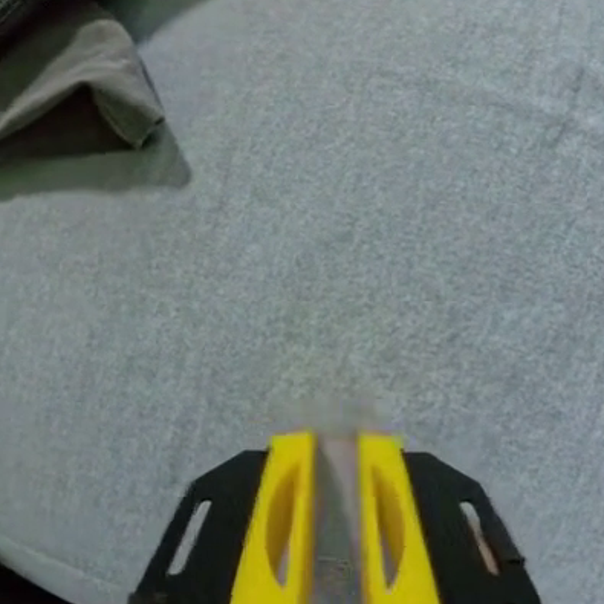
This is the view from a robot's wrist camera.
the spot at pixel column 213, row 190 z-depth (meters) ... 0.340
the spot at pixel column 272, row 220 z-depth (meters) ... 0.327
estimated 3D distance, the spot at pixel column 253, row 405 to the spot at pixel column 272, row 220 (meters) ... 0.138
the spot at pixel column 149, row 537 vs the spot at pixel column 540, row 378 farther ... spot at pixel column 149, row 537
